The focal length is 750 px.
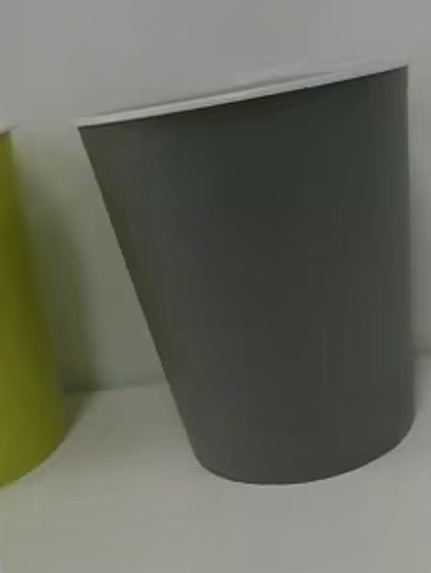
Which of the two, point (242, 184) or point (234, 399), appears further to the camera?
point (234, 399)

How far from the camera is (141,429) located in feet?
1.82

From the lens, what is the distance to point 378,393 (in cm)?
43.6

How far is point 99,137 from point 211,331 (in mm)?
118

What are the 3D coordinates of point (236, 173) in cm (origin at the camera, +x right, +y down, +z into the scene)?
(1.1, -5.5, 36.9)

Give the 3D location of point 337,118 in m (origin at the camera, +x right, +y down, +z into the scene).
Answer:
(0.060, -0.082, 0.367)

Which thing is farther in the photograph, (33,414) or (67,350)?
(67,350)

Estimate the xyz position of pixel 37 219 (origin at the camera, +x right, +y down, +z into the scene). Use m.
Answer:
(-0.142, -0.053, 0.613)

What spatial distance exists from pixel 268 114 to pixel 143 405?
0.31 meters

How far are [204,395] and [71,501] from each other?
118 millimetres

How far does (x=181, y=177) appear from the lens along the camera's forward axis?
376 millimetres

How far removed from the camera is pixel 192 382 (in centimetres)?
44.3

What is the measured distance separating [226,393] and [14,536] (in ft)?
0.52

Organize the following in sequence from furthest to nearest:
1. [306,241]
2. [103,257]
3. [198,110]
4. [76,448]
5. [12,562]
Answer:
1. [103,257]
2. [76,448]
3. [12,562]
4. [306,241]
5. [198,110]

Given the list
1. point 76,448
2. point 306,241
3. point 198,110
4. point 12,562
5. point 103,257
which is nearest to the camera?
point 198,110

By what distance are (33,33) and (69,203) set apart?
5.00 inches

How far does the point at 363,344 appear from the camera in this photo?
0.42 m

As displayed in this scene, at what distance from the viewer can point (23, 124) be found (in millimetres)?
587

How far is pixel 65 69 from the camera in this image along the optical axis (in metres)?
0.57

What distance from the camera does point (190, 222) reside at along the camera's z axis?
38.7 cm

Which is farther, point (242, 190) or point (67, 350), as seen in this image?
point (67, 350)

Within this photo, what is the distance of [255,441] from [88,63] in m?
0.31

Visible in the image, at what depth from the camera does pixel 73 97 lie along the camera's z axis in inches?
22.53
